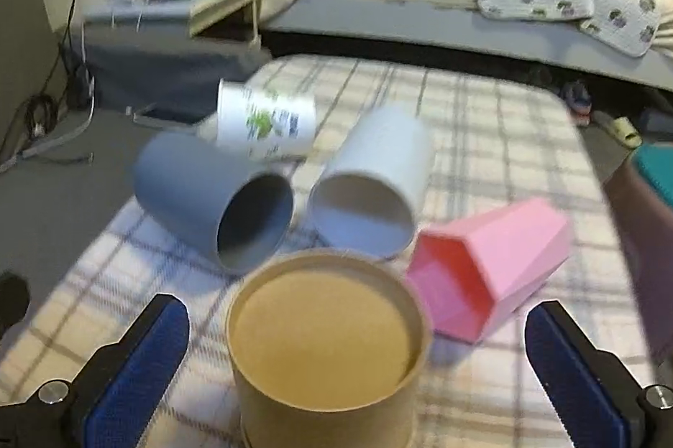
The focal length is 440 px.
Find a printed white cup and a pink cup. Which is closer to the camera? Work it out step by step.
Printed white cup: pixel (265, 121), depth ~ 35.0 cm
Pink cup: pixel (492, 261), depth ~ 21.7 cm
Comparison: 21.7 < 35.0
Closer: pink cup
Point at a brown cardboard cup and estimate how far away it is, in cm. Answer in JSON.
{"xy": [327, 370], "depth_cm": 14.1}
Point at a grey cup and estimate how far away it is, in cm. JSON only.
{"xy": [214, 197], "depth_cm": 24.5}
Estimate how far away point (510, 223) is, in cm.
24.4
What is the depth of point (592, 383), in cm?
7.4
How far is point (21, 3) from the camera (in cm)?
69.0
